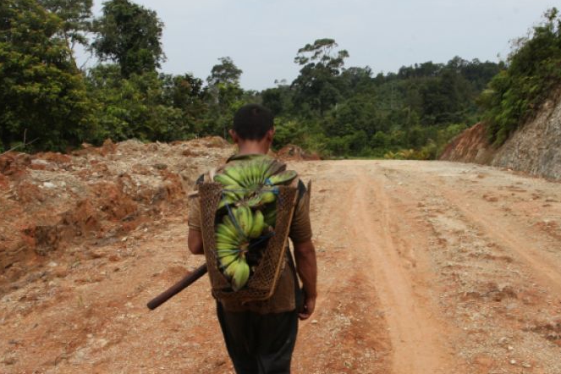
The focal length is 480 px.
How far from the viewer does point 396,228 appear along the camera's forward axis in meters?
6.89

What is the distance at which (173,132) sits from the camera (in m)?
20.0

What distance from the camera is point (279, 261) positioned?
2.11m

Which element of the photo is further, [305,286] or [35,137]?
[35,137]

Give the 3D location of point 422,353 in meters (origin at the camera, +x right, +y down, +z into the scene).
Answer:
(1.10, 1.28, 3.48)

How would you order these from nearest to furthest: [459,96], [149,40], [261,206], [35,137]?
[261,206] → [35,137] → [149,40] → [459,96]

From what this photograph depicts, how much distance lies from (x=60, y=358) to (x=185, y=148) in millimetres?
9916

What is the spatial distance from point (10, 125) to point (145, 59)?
12.2 metres

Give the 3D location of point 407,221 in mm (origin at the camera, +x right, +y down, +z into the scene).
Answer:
(1985, 547, 7263)

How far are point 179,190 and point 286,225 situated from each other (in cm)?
767

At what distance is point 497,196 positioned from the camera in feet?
27.9

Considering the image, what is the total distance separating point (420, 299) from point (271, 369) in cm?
262

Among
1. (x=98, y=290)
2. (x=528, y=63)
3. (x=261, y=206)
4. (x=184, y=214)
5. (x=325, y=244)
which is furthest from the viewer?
(x=528, y=63)

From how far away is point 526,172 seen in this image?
13406 millimetres

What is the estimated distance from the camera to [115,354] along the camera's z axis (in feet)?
12.5

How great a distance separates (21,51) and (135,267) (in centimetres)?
849

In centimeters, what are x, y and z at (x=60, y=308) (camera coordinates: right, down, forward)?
(-215, 121, 471)

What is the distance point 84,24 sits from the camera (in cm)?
2688

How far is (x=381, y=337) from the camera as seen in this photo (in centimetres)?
377

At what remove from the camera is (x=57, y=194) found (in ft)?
23.6

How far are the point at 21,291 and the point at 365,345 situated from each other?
150 inches

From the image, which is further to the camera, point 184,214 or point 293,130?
point 293,130

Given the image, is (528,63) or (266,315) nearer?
(266,315)
